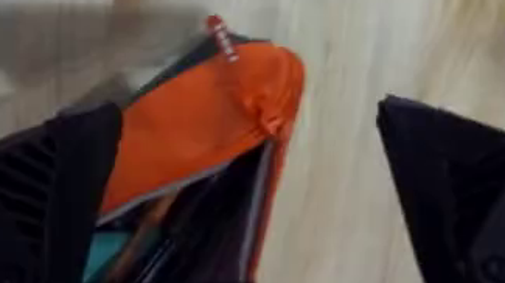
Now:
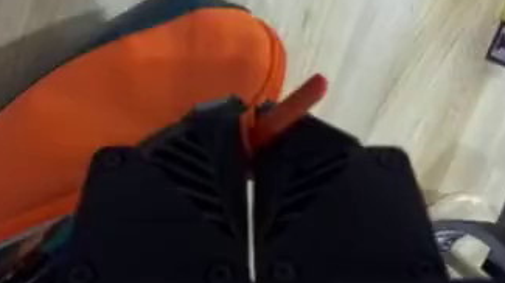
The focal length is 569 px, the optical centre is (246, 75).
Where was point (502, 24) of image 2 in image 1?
out of view
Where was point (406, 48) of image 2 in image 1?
[427, 60]
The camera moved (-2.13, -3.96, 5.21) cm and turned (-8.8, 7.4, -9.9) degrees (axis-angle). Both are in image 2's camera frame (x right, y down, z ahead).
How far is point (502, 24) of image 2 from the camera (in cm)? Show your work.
Same point in image 1: out of view, so can't triangulate
Depth ≈ 40.2 cm
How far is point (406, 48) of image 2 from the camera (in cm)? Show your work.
Same point in image 1: (427, 60)
Lens distortion: small
Without the rotation = (427, 60) rotated by (8.8, -7.4, 9.9) degrees = (358, -2)
Disparity in y = -2 - 48 = -50 px
Pixels from centre = -2 - 75 = -77 px
Depth = (focal length × move down - pixels from centre × move ahead) / disparity = (569 × (-3.96) - (-77) × 5.21) / (-50) = (-2253.24 - (-401.17)) / (-50) = -1852.07 / (-50) = 37.0 cm
